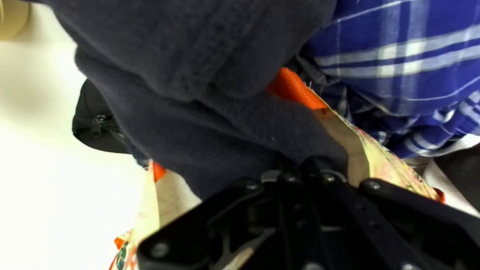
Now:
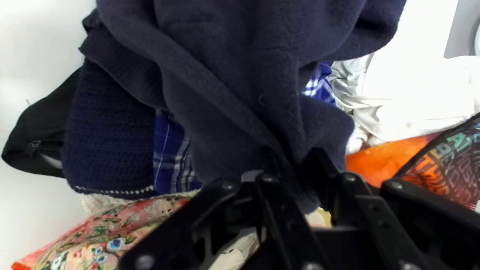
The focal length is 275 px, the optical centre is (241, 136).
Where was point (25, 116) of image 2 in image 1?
[85, 88]
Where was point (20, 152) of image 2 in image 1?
[88, 129]
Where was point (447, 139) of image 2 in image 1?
out of view
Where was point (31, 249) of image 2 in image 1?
[128, 227]
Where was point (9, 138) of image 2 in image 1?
[75, 115]
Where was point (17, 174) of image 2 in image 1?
[97, 153]
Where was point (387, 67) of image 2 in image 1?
out of view
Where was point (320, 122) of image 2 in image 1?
moved
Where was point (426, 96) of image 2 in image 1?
out of view
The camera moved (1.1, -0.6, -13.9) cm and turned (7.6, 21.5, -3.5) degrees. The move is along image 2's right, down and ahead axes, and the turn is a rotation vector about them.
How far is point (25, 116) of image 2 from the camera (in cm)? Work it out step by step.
In image 1: (85, 88)
Lens distortion: small
Corrected for the turn = (85, 88) rotated by (-7.6, -21.5, 3.5) degrees = (-89, 98)
Shift in x = -89 - 25 = -114 px
Pixels from centre = -89 - 241 = -330 px
Depth = (focal length * move right - pixels from centre * move ahead) / shift = (275 * 1.1 - (-330) * (-13.9)) / (-114) = (302.5 - 4587) / (-114) = -4284.5 / (-114) = 37.6 cm
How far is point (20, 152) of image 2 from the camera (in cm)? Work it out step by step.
In image 1: (88, 129)
Lens distortion: small
Corrected for the turn = (88, 129) rotated by (-7.6, -21.5, 3.5) degrees = (-95, 153)
Shift in x = -95 - 20 = -115 px
Pixels from centre = -95 - 241 = -336 px
Depth = (focal length * move right - pixels from centre * move ahead) / shift = (275 * 1.1 - (-336) * (-13.9)) / (-115) = (302.5 - 4670.4) / (-115) = -4367.9 / (-115) = 38.0 cm
